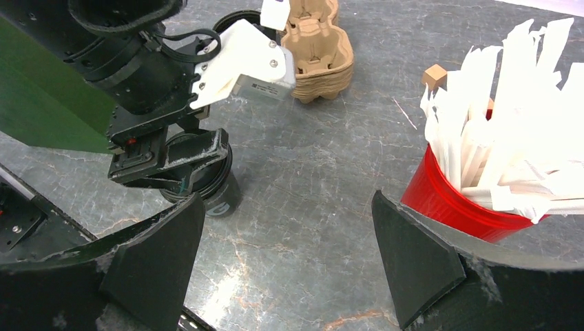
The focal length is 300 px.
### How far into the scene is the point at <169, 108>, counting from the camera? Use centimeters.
21.5 centimeters

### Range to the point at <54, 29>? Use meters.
0.161 meters

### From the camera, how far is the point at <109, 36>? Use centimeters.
15.9 centimeters

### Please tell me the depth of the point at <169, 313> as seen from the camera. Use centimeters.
10.8 centimeters

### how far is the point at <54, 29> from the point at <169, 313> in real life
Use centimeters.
16.2 centimeters

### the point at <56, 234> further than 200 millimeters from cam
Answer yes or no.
yes

